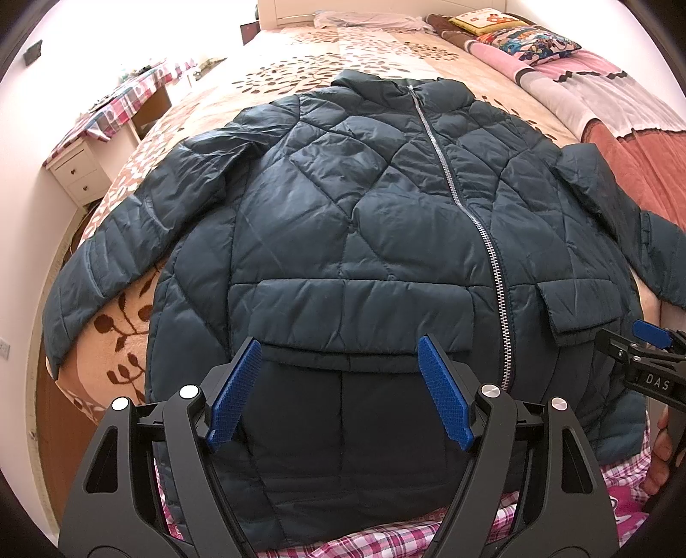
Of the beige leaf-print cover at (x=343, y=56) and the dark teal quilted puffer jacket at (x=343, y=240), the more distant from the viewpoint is the beige leaf-print cover.
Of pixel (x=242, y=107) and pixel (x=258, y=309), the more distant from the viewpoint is pixel (x=242, y=107).
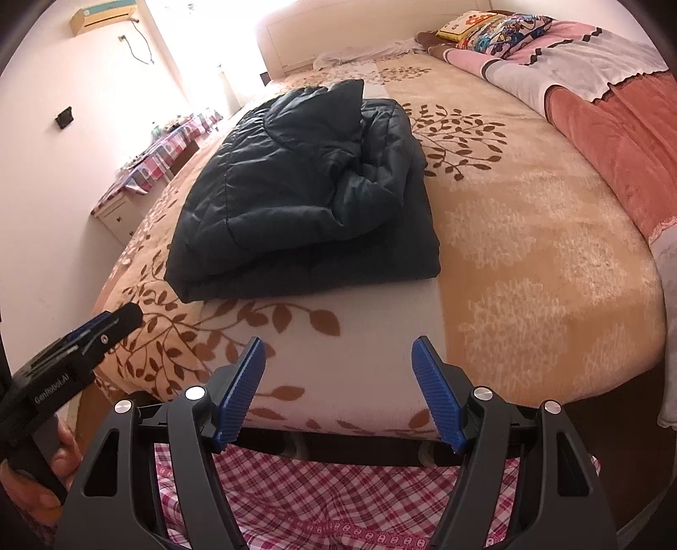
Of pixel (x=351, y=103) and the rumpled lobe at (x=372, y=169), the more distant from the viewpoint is pixel (x=351, y=103).
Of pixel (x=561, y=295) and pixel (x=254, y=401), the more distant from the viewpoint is pixel (x=254, y=401).
